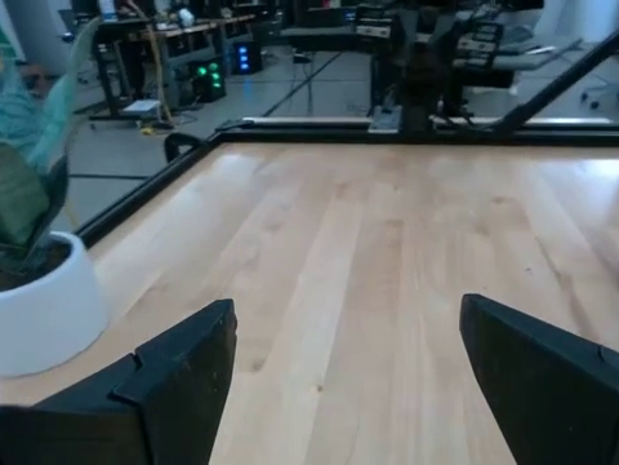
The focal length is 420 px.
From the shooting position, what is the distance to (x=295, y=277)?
15.86 inches

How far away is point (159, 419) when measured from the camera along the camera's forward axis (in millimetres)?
65

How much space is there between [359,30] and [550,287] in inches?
14.97

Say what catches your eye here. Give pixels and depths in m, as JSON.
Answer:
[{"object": "plant", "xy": [9, 246], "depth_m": 0.286}]

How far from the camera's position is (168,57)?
4655 mm

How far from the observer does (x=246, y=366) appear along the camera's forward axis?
306 mm

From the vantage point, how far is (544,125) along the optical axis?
717 mm

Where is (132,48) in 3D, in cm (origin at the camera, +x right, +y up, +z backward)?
(-190.9, 197.7, -446.9)

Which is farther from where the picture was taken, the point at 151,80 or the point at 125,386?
the point at 151,80

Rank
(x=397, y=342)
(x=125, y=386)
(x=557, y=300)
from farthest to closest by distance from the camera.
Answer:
(x=557, y=300)
(x=397, y=342)
(x=125, y=386)

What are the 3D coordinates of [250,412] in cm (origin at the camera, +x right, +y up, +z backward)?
(-3.8, -11.8, -27.1)

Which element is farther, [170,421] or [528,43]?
[528,43]

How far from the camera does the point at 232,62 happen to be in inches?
226.94

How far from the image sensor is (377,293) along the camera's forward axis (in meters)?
0.372

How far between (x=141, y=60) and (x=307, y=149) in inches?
182.44

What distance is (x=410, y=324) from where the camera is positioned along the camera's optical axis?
13.21 inches

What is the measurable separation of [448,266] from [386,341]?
12.2 centimetres

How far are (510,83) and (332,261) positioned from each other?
885 millimetres
